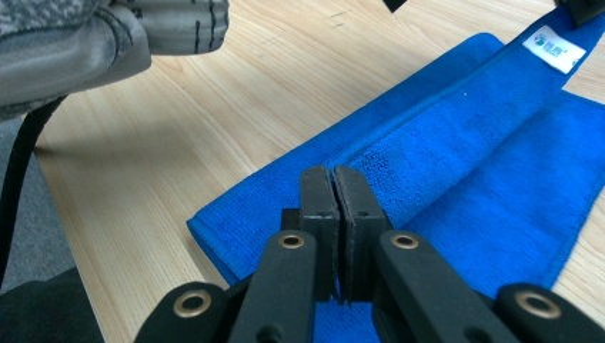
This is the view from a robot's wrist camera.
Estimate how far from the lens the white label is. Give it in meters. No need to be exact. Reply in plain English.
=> Looks like 0.21 m.
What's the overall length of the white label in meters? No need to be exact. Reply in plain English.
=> I make the white label about 0.03 m.
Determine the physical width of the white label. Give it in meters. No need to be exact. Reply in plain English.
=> Close to 0.02 m.
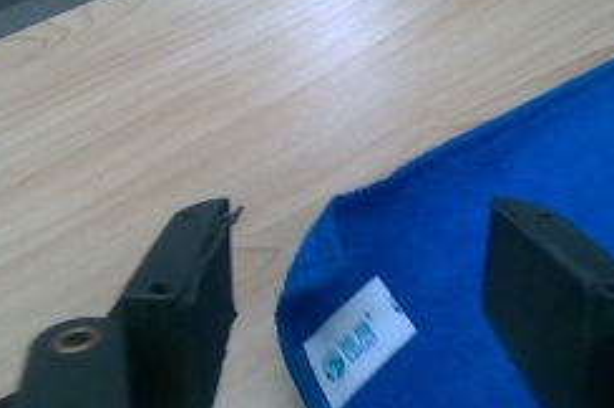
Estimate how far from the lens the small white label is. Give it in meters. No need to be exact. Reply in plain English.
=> Looks like 0.16 m.
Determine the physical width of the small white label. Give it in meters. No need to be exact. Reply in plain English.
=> Close to 0.02 m.
